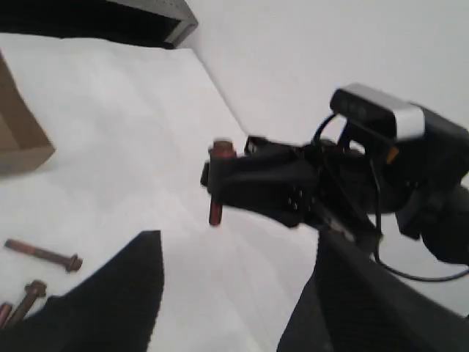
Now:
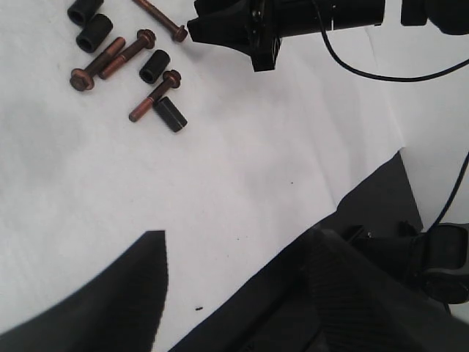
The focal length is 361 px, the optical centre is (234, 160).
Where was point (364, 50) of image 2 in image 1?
hidden
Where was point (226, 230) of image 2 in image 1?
out of view
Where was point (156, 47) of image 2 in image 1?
[47, 293]
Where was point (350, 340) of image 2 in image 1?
on the gripper
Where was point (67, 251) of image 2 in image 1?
out of view
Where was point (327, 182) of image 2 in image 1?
[259, 342]
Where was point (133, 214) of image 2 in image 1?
out of view
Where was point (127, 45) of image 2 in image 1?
[12, 309]
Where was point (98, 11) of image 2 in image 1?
out of view
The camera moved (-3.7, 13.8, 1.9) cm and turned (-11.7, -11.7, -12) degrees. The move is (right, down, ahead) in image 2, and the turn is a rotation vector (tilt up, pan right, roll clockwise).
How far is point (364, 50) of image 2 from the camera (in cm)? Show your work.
Same point in image 1: hidden, so can't triangulate
Estimated depth ≈ 76.1 cm
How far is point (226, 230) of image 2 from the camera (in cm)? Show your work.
Same point in image 1: out of view, so can't triangulate
Estimated depth ≈ 39.6 cm
